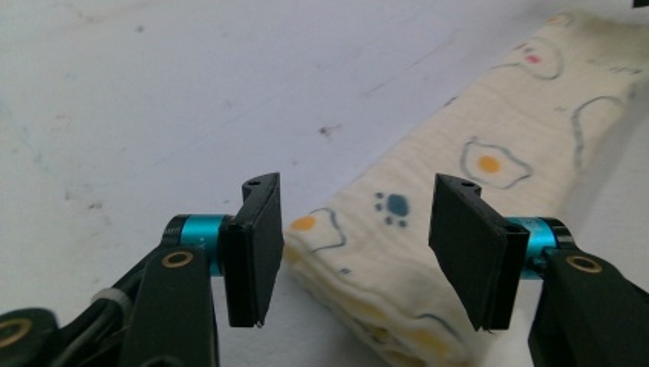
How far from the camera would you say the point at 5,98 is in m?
0.181

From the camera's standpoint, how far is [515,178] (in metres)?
0.153

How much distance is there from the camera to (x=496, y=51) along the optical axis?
248mm

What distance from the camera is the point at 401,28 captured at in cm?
25.6

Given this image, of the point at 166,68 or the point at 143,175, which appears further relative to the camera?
the point at 166,68

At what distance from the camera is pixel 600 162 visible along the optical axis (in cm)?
18.8

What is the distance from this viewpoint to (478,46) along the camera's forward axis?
0.818 ft

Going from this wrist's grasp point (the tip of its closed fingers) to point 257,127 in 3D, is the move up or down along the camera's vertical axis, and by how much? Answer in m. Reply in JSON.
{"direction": "up", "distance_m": 0.038}

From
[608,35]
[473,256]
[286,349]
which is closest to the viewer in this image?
[473,256]

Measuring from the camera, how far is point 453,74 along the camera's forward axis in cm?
22.6

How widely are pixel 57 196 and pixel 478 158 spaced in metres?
0.194

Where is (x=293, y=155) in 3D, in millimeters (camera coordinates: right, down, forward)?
(-16, -15, 173)

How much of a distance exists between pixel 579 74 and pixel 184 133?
237mm

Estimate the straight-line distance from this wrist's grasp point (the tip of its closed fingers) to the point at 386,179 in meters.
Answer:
0.034

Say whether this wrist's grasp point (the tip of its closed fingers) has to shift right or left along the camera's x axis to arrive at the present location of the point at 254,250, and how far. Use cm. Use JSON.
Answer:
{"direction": "left", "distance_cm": 2.5}

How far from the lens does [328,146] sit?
0.179 metres

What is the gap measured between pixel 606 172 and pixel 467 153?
9.4cm

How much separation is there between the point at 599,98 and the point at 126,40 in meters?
0.297

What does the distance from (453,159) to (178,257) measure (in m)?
0.129

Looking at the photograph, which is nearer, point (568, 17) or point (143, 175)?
point (143, 175)

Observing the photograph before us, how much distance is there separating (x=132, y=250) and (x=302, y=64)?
0.488ft

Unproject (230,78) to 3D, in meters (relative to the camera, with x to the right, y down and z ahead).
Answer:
(-0.058, -0.065, 0.205)

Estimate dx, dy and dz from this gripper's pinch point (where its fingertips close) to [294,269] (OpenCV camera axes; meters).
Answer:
(-0.022, 0.027, 0.019)

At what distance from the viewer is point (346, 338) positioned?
124mm

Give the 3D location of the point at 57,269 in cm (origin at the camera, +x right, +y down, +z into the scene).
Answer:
(-10.5, 3.4, 13.0)

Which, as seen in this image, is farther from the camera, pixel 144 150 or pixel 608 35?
pixel 608 35

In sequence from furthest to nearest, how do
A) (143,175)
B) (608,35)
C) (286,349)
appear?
(608,35), (143,175), (286,349)
